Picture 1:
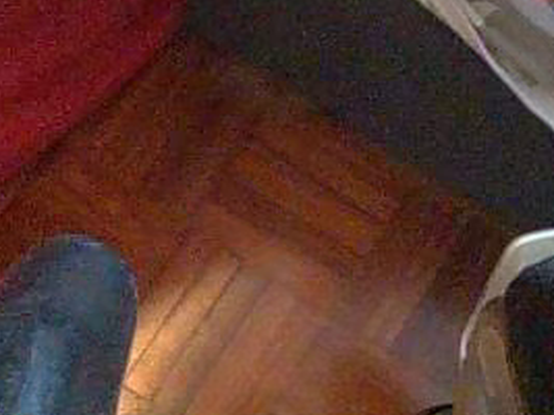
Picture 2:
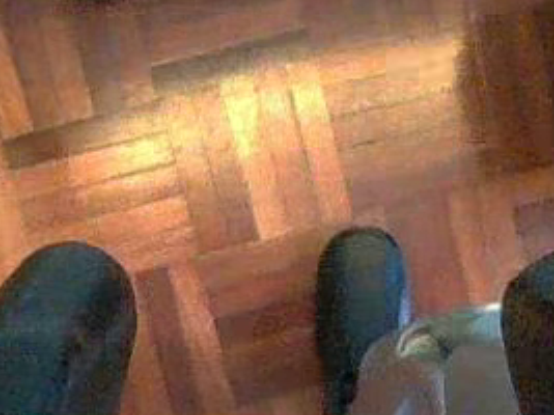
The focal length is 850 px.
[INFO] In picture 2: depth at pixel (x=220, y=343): 64 centimetres
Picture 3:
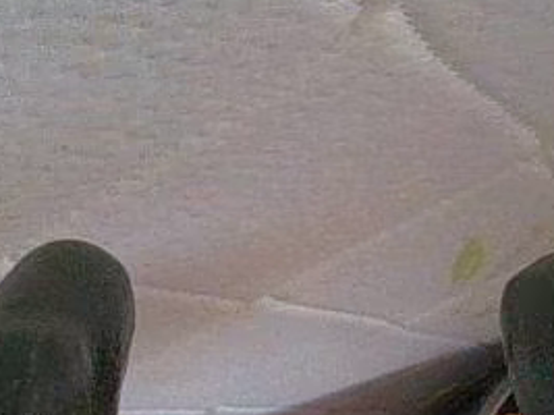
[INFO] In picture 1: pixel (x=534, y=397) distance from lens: 10 centimetres
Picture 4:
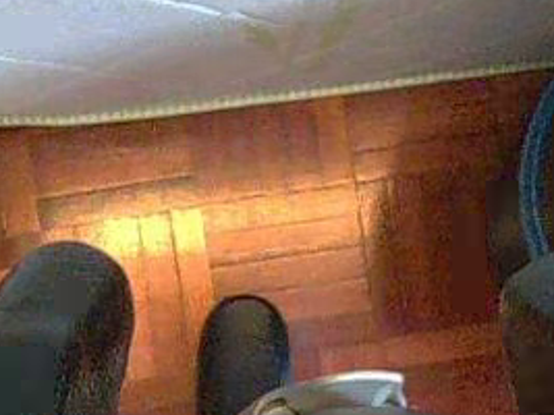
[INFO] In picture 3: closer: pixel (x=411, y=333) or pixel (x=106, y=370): pixel (x=106, y=370)
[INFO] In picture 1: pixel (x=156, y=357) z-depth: 62 centimetres
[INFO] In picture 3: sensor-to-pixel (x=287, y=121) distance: 18 centimetres
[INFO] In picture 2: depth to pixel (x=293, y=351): 65 centimetres
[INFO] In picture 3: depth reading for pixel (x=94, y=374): 8 centimetres
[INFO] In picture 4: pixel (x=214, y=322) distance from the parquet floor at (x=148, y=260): 7 centimetres
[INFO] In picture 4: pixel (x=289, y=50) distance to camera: 50 centimetres
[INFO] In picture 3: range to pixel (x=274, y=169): 20 centimetres
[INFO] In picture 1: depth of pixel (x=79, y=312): 8 centimetres
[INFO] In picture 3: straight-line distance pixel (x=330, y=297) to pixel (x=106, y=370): 22 centimetres
